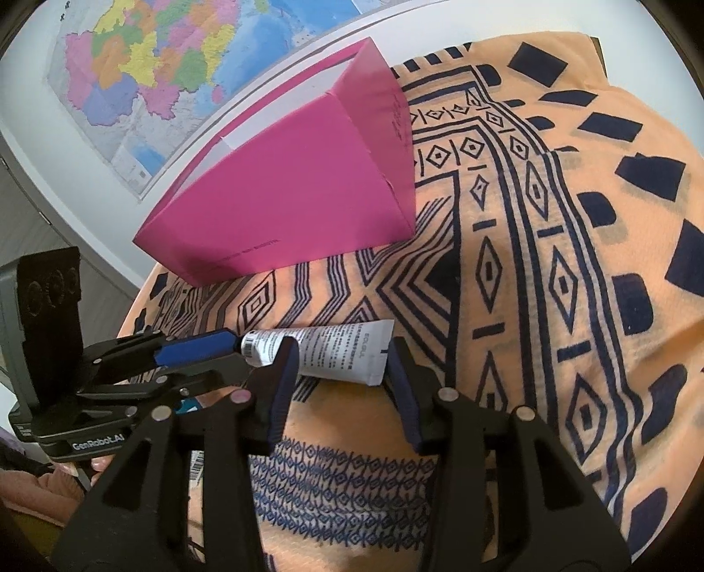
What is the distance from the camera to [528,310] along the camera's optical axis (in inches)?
4.01

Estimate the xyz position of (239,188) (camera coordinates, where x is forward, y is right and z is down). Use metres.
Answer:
(0.157, -0.064, -0.056)

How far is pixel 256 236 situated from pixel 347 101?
122 millimetres

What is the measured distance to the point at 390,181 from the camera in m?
0.14

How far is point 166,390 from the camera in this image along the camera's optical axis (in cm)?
10.4

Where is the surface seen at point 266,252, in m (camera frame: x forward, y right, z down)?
(0.215, -0.061, -0.020)

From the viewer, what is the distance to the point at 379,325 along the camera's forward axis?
0.437ft

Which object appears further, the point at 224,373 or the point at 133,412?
the point at 224,373

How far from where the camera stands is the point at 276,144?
0.415 feet

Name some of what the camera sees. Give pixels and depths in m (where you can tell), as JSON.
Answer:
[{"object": "wall map", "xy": [154, 75]}, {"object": "cloth", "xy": [550, 264], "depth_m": 0.106}]

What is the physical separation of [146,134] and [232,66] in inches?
11.95

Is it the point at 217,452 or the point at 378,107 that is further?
the point at 378,107

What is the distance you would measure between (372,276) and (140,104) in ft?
2.02

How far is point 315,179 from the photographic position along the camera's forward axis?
0.14 meters

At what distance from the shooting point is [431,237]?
161 mm

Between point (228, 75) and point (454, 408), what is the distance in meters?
0.50

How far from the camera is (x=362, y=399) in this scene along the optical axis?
0.12m

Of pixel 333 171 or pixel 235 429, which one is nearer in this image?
pixel 235 429
